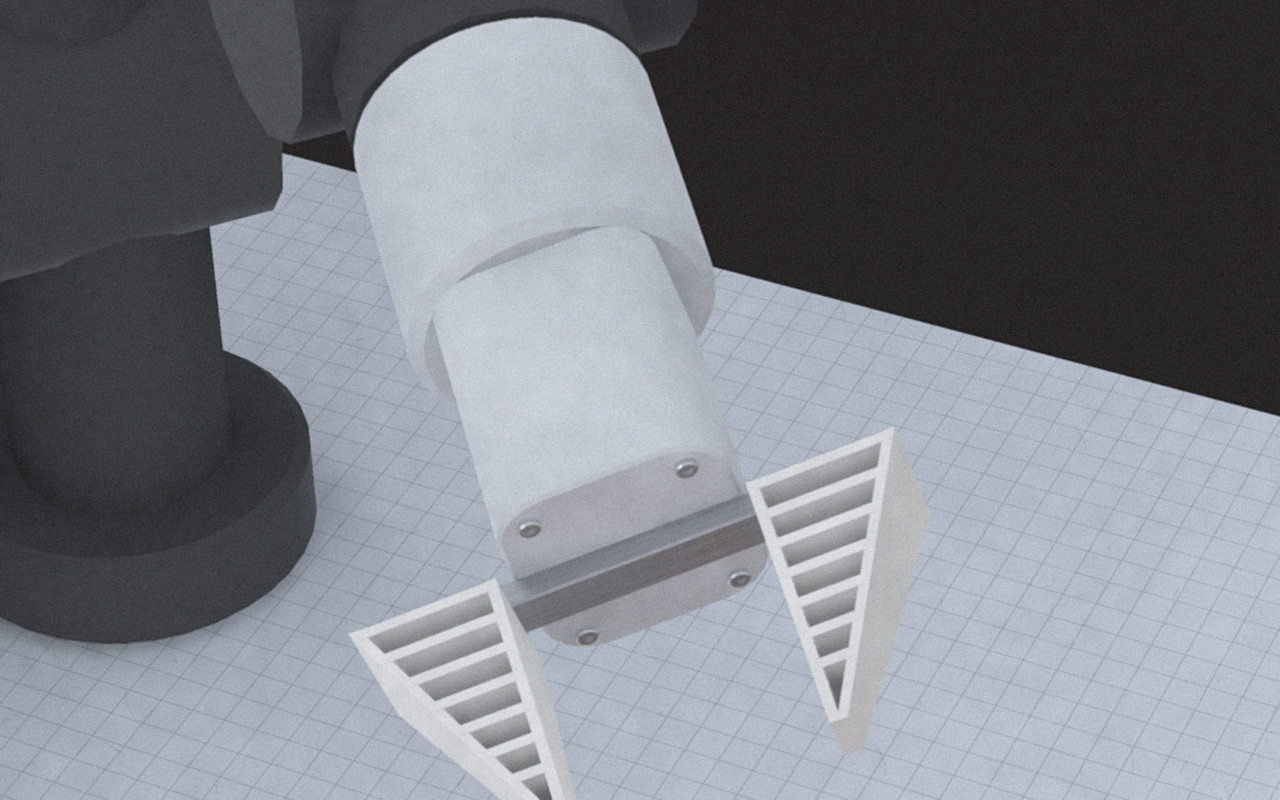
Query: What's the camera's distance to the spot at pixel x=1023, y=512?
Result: about 4.6 feet
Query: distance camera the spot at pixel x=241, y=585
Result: about 4.5 feet
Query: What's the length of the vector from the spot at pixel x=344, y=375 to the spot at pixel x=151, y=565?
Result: about 0.5 feet
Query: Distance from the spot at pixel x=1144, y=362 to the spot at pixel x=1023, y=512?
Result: about 1.2 feet
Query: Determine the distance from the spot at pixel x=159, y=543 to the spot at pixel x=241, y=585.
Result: about 0.1 feet
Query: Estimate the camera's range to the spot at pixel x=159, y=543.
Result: about 4.5 feet
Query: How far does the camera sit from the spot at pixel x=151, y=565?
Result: about 4.4 feet
